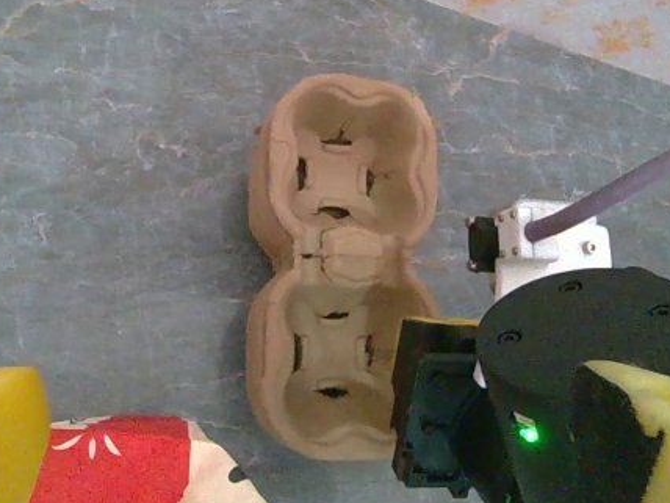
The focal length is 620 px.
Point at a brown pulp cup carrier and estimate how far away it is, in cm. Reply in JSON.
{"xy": [345, 151], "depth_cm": 40.5}
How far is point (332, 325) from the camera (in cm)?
37.8
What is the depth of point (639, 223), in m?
0.536
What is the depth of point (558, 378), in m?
0.146
